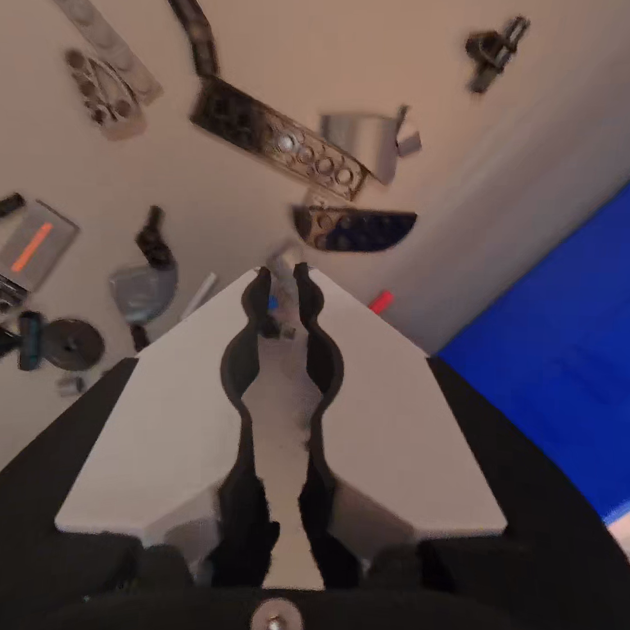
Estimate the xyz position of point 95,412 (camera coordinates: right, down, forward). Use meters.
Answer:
(-0.040, 0.018, 0.078)

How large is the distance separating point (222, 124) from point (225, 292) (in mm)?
68

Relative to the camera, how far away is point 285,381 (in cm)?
20.3

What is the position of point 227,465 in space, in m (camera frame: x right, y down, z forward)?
(-0.014, 0.024, 0.071)

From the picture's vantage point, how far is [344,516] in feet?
0.23

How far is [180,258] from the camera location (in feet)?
0.56

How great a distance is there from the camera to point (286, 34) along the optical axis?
5.69 inches

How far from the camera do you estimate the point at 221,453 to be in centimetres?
7.3

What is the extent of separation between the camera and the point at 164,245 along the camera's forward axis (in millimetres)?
163

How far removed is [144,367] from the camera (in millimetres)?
89

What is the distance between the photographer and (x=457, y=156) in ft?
0.56

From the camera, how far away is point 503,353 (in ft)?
0.57

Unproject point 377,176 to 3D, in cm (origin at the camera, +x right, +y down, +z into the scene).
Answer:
(2.0, -4.9, 16.2)
